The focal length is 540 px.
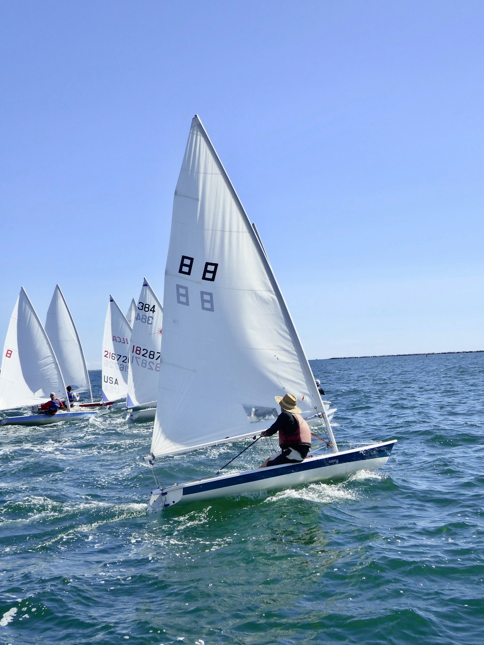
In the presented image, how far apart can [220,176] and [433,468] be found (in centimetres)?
852

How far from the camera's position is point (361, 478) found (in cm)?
1170

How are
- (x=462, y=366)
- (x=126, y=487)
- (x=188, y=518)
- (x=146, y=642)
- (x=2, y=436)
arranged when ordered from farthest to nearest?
(x=462, y=366) → (x=2, y=436) → (x=126, y=487) → (x=188, y=518) → (x=146, y=642)

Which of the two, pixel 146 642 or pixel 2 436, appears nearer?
pixel 146 642

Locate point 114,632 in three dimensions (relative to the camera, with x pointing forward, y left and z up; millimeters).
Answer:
(6285, 1487, -3625)

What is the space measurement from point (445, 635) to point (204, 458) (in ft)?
35.3

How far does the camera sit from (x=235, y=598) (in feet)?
22.9

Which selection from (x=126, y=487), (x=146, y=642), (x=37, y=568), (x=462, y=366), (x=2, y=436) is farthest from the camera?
(x=462, y=366)

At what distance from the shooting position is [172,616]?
6.63 m

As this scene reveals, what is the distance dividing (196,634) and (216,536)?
3.09 meters

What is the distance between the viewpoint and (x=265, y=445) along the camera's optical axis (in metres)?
17.0

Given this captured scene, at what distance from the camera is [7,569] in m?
8.24

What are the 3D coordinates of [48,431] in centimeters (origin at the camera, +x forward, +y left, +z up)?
(2408, 869, -490)

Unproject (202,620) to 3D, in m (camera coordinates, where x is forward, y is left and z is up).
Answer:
(6.48, 0.48, -3.60)

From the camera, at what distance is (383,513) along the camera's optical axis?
986 centimetres

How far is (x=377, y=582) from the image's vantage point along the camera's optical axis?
7191 mm

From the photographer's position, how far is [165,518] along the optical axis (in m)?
10.3

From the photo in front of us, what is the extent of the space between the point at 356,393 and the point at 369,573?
30442 mm

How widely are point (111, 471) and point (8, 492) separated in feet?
9.72

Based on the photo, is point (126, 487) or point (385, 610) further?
point (126, 487)

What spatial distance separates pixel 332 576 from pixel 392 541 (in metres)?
1.54

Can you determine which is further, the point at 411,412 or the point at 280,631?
the point at 411,412

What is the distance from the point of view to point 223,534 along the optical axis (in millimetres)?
9320
